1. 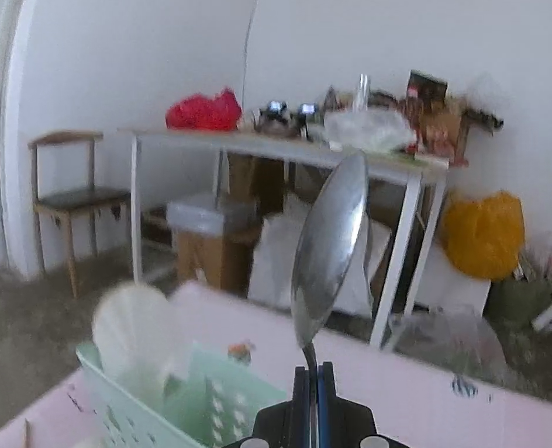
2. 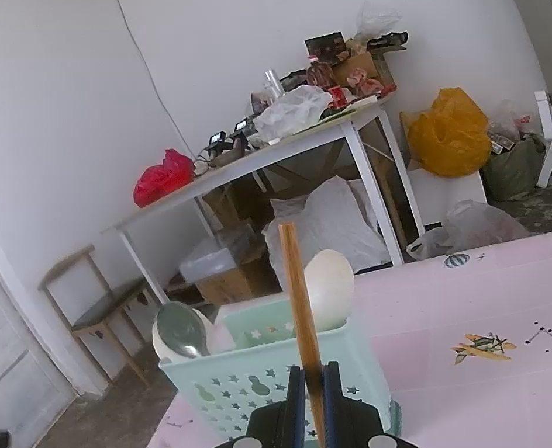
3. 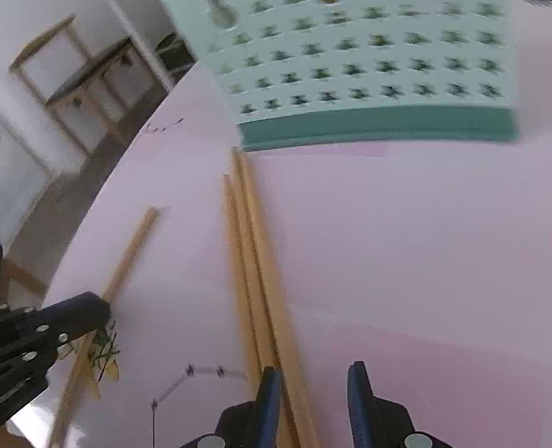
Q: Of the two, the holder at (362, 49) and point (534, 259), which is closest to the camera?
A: Point (534, 259)
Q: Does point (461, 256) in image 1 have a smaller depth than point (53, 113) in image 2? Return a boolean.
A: True
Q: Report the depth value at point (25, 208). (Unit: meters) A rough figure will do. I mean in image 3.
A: 1.6 metres
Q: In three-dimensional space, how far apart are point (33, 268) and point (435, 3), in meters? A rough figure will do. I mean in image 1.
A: 2.7 metres
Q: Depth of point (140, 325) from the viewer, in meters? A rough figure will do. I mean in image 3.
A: 0.2 metres
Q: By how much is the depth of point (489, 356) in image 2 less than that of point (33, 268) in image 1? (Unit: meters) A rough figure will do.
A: 1.2 metres
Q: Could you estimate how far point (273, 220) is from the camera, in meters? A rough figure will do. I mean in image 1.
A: 1.4 metres
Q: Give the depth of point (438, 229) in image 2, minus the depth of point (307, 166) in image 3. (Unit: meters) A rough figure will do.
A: 1.0 metres
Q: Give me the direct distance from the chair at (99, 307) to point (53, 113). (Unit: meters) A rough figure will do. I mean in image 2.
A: 1.2 metres
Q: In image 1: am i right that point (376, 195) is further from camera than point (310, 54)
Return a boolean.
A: False
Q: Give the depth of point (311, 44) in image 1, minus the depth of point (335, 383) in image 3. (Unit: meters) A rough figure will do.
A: 2.1 metres
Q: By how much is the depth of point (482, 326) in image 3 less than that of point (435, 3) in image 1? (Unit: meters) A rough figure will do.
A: 1.6 metres
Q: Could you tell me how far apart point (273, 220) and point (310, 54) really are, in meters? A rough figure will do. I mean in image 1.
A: 1.4 metres
